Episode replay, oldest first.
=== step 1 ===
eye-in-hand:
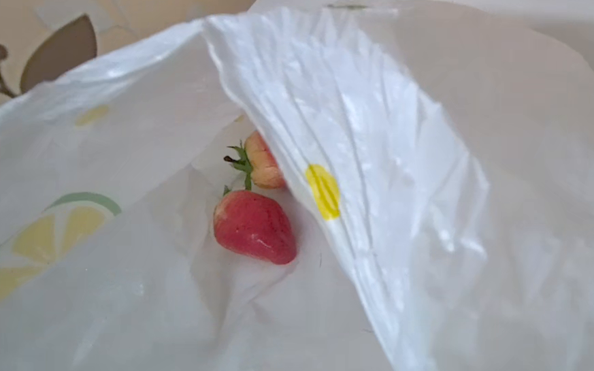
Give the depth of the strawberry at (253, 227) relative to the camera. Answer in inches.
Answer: 14.8 inches
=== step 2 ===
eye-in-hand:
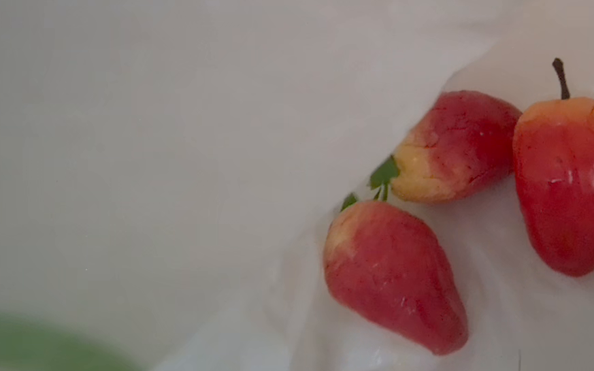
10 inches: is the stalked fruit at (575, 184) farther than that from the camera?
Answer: no
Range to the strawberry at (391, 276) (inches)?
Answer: 7.1 inches
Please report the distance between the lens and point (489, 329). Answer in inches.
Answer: 7.5 inches
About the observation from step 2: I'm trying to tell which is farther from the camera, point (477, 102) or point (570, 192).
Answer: point (477, 102)
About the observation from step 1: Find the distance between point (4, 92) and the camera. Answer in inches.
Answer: 23.5 inches
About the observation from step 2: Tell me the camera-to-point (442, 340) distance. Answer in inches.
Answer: 7.0 inches
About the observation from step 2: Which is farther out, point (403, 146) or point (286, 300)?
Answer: point (286, 300)
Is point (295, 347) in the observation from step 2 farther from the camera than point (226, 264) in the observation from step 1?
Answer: no
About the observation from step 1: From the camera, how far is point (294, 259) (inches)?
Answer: 15.4 inches
